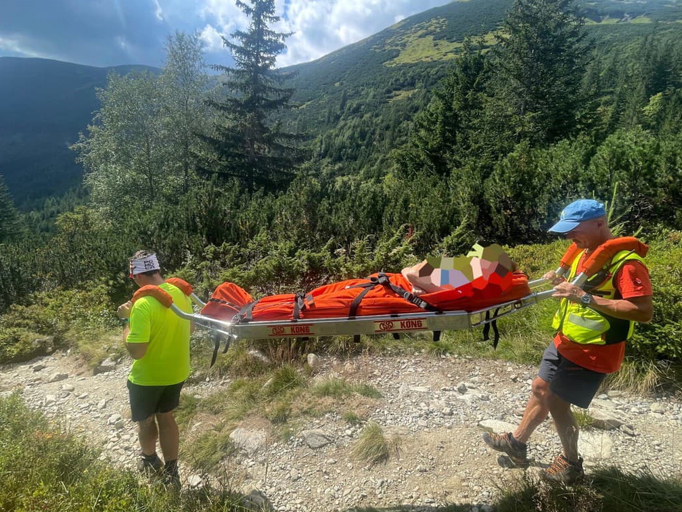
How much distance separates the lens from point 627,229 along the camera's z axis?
8.03m

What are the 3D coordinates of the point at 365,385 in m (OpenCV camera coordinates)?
(0.31, 1.65, 4.74)

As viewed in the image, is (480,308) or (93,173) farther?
(93,173)

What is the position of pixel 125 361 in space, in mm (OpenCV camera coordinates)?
(-3690, 1804, 6367)

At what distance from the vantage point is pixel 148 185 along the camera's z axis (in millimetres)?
22483

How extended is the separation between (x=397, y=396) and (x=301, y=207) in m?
6.43

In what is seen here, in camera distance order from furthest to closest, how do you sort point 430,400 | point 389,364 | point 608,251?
point 389,364 → point 430,400 → point 608,251

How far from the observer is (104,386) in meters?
5.77

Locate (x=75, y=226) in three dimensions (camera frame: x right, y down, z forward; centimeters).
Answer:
(-1845, -203, 2569)

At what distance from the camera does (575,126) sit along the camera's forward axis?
20.8m

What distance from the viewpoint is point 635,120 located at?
44114 millimetres

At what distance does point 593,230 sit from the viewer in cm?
283

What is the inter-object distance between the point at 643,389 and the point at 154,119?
87.0 ft

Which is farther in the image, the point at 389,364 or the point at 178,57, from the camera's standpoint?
the point at 178,57

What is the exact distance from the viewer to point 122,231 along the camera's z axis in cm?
1077

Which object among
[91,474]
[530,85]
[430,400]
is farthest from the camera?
[530,85]

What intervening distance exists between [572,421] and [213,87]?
1095 inches

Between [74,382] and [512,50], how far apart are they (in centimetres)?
2495

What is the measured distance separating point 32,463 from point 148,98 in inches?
1001

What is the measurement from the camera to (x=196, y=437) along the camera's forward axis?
4238mm

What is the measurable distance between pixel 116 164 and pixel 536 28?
85.6 ft

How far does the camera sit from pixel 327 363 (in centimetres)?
542

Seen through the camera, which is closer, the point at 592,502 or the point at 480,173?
the point at 592,502
